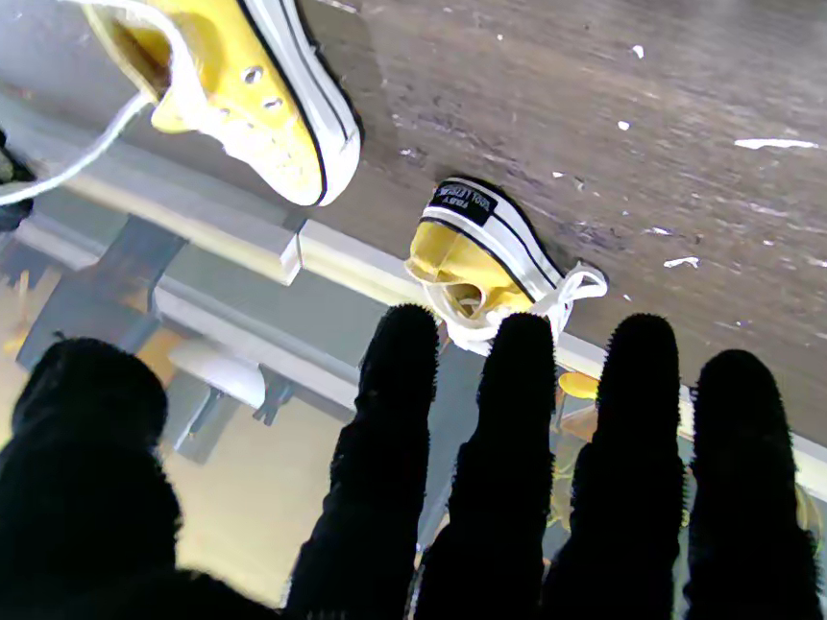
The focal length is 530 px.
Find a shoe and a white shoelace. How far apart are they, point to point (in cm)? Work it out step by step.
Shoe: at (479, 263), depth ≈ 32.9 cm
White shoelace: at (471, 330), depth ≈ 36.7 cm
Difference across the image ≈ 4.5 cm
Depth difference = 36.7 - 32.9 = 3.8 cm
Distance = sqrt(difference across the image^2 + depth difference^2) = sqrt(4.5^2 + 3.8^2) = 5.9 cm
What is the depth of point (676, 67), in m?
0.164
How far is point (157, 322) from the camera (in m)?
0.672
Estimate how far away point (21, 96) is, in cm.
79.0
